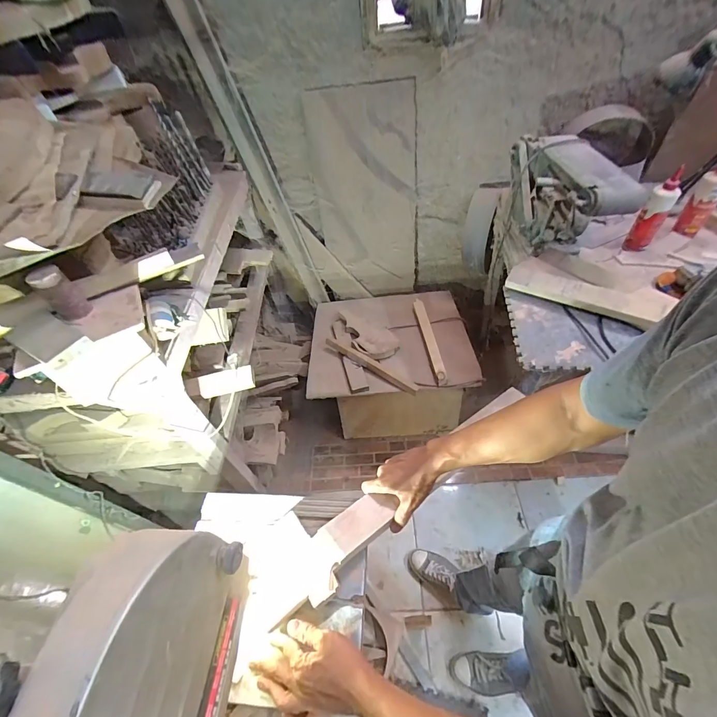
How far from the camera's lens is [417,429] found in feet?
4.909

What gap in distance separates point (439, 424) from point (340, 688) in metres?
1.133

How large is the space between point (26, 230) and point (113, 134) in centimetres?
28.7

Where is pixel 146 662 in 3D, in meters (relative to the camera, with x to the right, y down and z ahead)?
(-0.159, 0.227, 0.265)

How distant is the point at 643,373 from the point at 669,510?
0.414ft

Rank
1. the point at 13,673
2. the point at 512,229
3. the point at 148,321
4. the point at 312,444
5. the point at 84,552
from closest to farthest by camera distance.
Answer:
the point at 13,673
the point at 148,321
the point at 84,552
the point at 512,229
the point at 312,444

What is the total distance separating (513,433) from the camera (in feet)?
1.608

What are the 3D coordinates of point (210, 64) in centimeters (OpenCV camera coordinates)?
(-42.8, -85.1, 102.9)

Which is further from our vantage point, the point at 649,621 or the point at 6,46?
the point at 6,46

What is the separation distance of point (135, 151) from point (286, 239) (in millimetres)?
624

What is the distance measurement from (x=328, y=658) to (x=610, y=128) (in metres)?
1.702

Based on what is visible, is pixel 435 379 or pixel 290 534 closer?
pixel 290 534

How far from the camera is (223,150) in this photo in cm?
122.0

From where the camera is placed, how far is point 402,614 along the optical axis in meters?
1.123

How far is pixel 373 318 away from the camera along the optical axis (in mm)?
1533

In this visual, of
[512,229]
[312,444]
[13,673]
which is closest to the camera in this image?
[13,673]

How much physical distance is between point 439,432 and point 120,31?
1.545 metres

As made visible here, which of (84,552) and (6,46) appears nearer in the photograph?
(6,46)

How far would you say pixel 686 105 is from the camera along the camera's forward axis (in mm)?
1092

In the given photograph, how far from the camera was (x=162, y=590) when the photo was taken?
282mm

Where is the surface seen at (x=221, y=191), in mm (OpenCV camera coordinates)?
(-441, -538, 1145)

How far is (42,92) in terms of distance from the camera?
754mm

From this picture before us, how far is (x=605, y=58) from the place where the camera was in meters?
1.108
